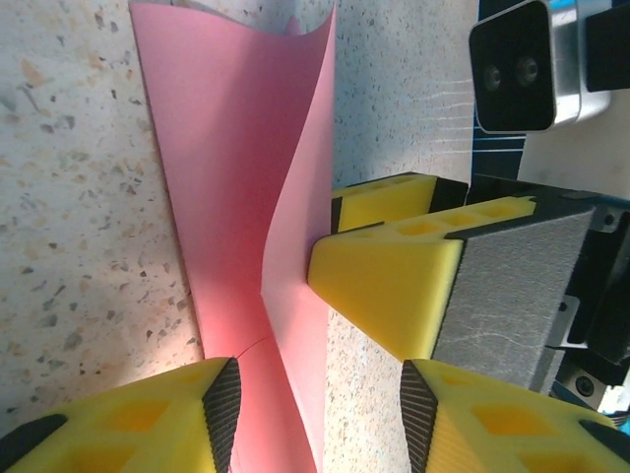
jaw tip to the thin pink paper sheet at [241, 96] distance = 3 inches
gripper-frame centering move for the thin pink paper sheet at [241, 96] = left: 1 inch, then up: 2 inches
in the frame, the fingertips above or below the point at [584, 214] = below
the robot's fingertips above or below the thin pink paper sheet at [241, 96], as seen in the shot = below
